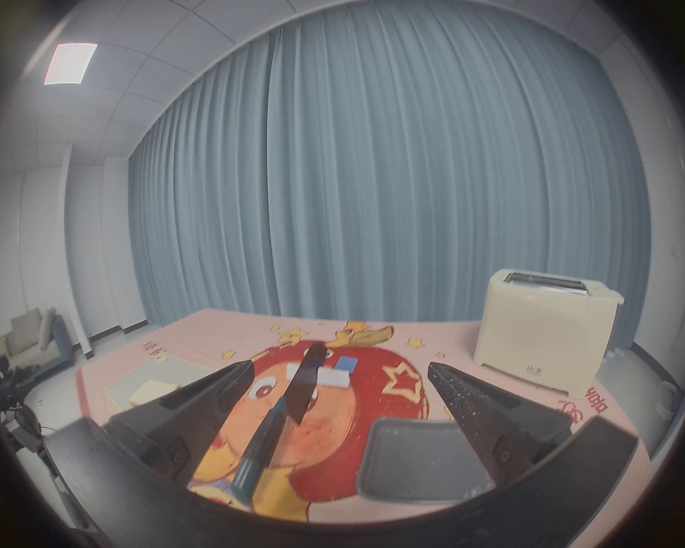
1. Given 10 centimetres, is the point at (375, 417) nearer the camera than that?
no
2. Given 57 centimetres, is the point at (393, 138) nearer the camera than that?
no
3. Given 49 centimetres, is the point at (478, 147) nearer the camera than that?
no
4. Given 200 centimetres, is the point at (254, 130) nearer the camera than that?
yes
